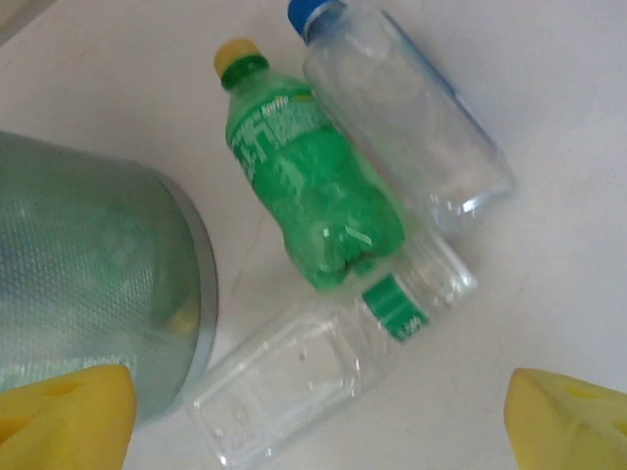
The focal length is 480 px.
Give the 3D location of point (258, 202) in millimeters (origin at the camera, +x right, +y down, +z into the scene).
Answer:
(-38, -22, 325)

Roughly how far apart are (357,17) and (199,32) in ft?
0.529

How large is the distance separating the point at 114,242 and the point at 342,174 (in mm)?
133

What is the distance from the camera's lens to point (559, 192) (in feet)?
0.765

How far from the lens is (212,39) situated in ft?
1.148

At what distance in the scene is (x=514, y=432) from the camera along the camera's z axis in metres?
0.093

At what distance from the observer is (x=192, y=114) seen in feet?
1.171

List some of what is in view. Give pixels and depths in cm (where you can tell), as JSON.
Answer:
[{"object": "blue-capped clear bottle", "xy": [401, 111]}, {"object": "green label", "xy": [395, 307], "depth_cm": 23.0}, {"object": "green bottle", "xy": [314, 188], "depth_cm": 24.4}]

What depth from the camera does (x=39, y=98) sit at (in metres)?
0.460

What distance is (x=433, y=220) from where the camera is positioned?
0.714 feet

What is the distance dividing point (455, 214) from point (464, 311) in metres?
0.067

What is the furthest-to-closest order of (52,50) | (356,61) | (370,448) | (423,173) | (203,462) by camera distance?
(52,50) → (203,462) → (370,448) → (356,61) → (423,173)

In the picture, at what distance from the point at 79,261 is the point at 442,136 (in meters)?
0.190

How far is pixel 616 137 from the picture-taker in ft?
0.727

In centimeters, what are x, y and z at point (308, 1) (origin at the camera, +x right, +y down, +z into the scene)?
(-0.3, -13.1, 26.2)

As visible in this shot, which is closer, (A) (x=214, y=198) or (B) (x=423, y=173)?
(B) (x=423, y=173)

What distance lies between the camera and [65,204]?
25.0cm

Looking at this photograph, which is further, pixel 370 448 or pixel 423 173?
pixel 370 448
